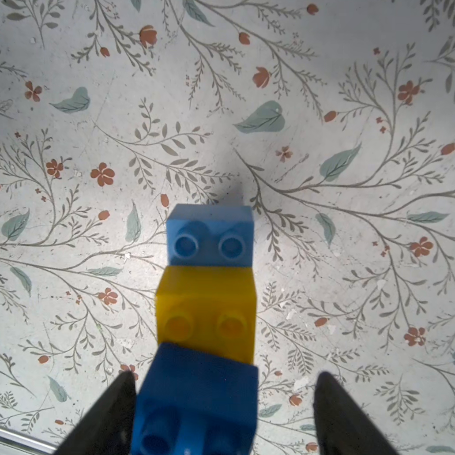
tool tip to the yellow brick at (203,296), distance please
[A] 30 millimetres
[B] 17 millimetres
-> A
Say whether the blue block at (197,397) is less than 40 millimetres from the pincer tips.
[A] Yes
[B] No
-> A
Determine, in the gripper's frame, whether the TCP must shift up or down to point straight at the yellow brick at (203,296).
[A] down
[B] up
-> B
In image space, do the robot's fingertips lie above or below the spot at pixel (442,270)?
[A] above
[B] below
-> B
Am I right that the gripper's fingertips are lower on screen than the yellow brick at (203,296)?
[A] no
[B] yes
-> B
